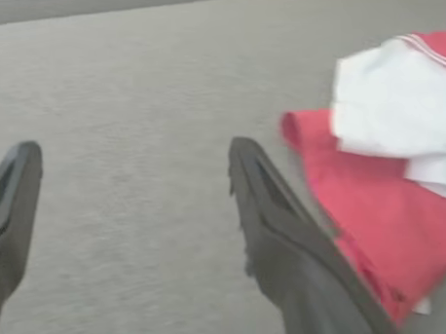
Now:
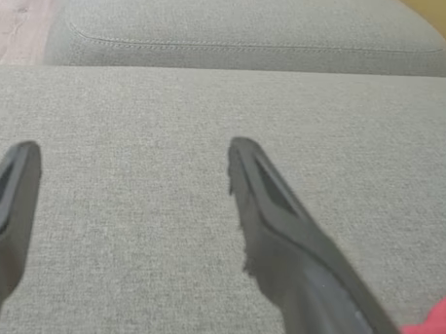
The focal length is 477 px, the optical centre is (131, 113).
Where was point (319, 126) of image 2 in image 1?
[113, 60]
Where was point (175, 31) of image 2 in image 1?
out of view
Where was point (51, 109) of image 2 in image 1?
out of view
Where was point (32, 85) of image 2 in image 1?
out of view
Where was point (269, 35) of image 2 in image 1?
out of view
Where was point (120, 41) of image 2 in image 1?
out of view
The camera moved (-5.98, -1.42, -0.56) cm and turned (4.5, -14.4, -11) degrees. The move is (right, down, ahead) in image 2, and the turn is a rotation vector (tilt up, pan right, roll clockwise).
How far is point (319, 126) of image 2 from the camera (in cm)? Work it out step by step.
Match in image 1: (113, 60)
Lens distortion: small
With the camera's turn undone = (113, 60) rotated by (-4.5, 14.4, 11) degrees = (241, 106)
Shift in x = 241 - 319 = -78 px
Pixels from centre = 241 - 131 = 110 px
Depth = (focal length * move right - pixels from centre * move ahead) / shift = (477 * (-5.98) - 110 * (-0.56)) / (-78) = (-2852.46 - (-61.6)) / (-78) = -2790.86 / (-78) = 35.8 cm
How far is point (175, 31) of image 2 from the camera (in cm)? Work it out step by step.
Match in image 1: out of view, so can't triangulate
Depth ~ 59.7 cm
